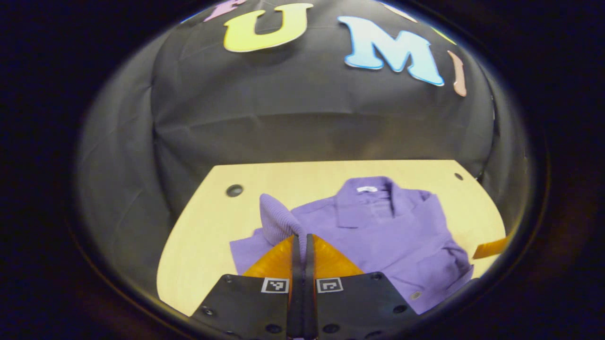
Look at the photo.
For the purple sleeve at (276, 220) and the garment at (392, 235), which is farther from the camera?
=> The garment is the farther one.
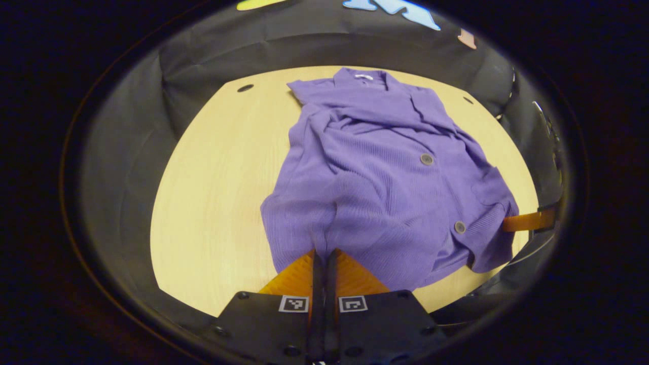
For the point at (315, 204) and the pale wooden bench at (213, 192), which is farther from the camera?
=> The pale wooden bench at (213, 192) is the farther one.
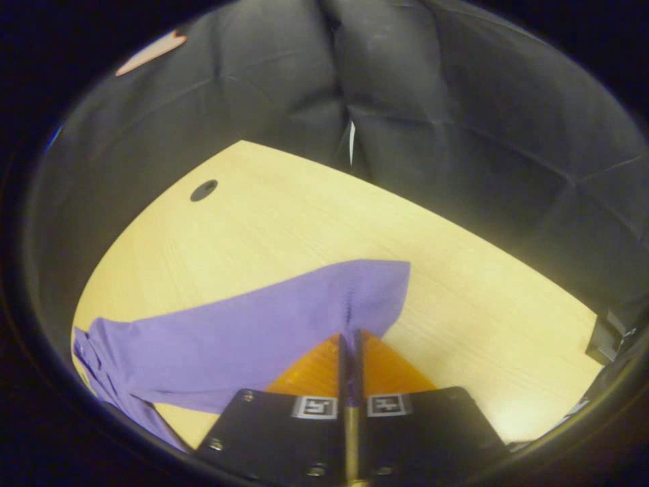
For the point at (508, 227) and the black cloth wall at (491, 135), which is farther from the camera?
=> The point at (508, 227) is the farther one.
